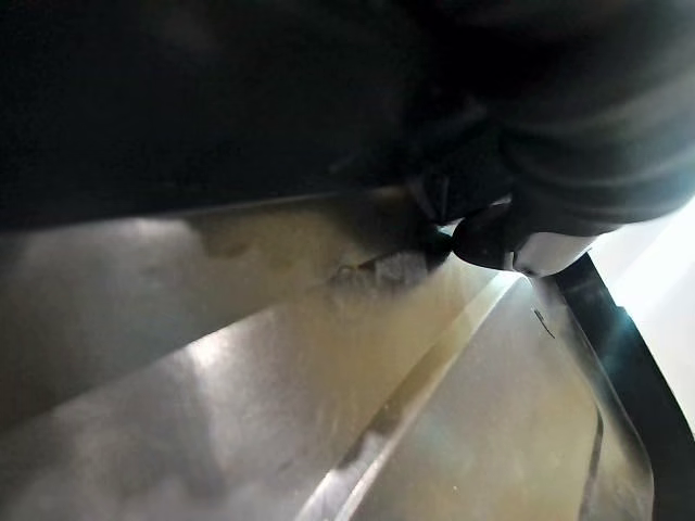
**whats closer to the camera the point at (402, 299) or the point at (204, 250)
Reply in plain English.**
Comparing the point at (402, 299) with the point at (204, 250), the nearer to the camera is the point at (204, 250).

**the depth at the point at (472, 24), in cm? Reply in plain English.**
Measured from the camera, the point at (472, 24) is 5 cm away.

**Given 10 cm, is the point at (91, 272) nearer the camera than that? Yes or no?**
Yes

**Pick the farther one: the point at (278, 454) or the point at (362, 225). Reply in plain English.**
Between the point at (278, 454) and the point at (362, 225), the object deeper in the scene is the point at (362, 225).

